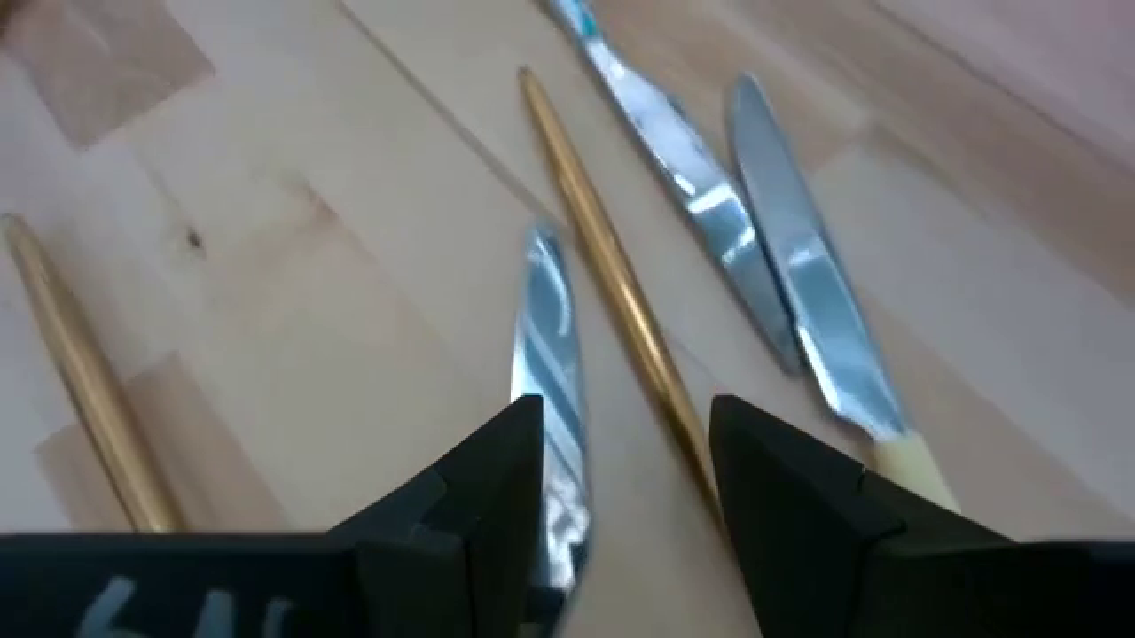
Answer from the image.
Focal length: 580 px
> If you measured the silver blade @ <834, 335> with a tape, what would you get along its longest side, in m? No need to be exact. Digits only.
0.10
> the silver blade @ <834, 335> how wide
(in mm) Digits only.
16
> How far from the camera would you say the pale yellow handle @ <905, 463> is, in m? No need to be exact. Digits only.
0.13
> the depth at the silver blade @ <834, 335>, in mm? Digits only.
139
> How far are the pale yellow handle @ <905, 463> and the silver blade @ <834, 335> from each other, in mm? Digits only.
33
